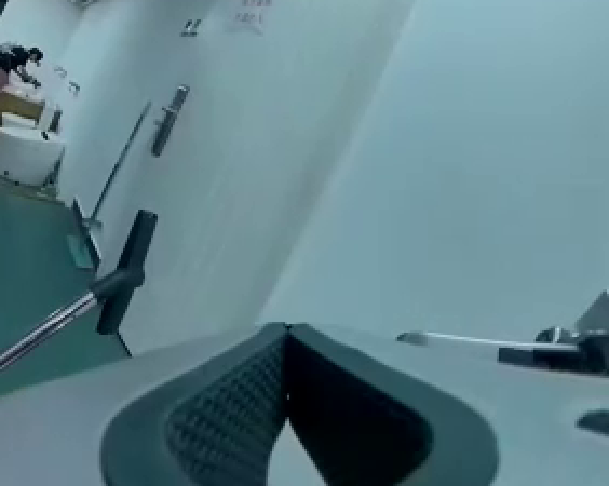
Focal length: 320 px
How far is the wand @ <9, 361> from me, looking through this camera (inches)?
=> Roughly 16.3 inches.
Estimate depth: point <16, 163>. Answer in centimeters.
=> Estimated at 247.4 centimeters.
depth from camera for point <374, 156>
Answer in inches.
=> Around 30.2 inches.
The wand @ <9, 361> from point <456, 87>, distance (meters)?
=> The distance is about 1.020 meters.
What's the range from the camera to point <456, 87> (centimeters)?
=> Close to 65.6 centimeters.
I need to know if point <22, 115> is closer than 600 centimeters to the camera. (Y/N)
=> Y.
